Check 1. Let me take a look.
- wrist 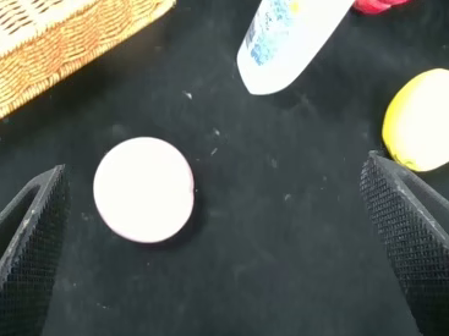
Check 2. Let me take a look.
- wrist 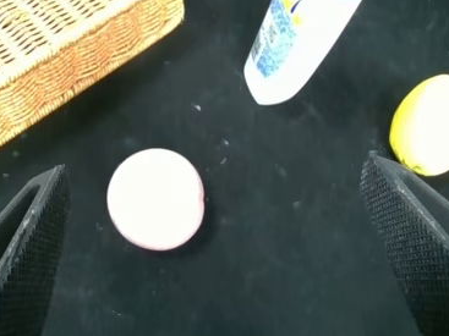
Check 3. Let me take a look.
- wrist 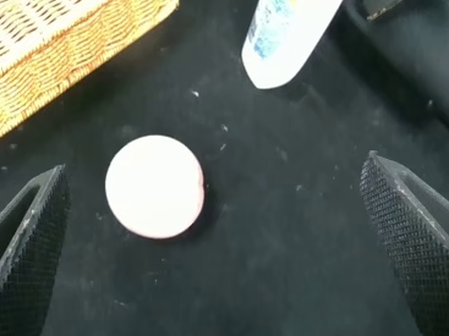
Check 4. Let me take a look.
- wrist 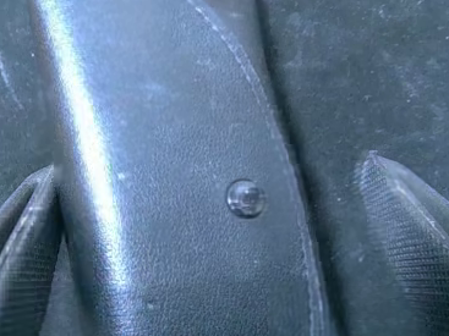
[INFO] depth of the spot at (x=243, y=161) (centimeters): 10.3
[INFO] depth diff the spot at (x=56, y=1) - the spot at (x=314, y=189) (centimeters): -3.5
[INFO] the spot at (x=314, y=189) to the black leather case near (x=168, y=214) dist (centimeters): 5.7
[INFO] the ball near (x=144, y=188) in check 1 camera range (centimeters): 24.6
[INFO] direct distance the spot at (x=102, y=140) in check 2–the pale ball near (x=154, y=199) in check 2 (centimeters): 7.9
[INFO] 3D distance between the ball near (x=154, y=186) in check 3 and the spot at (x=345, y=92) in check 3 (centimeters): 18.9
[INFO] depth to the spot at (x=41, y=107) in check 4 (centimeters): 13.2
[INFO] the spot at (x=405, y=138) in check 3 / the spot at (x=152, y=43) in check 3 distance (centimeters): 22.3
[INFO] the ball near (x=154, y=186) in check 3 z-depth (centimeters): 25.2
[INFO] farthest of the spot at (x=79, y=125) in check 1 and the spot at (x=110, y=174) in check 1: spot at (x=79, y=125) in check 1
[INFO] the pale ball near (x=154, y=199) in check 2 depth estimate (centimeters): 25.5
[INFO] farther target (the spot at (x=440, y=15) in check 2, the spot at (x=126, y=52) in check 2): spot at (x=440, y=15) in check 2
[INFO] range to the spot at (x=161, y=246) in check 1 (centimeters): 27.2
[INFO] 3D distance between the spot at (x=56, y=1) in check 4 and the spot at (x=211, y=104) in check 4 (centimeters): 4.7
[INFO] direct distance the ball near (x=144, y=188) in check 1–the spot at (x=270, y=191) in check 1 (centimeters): 10.2
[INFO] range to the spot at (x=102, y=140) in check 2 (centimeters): 30.0
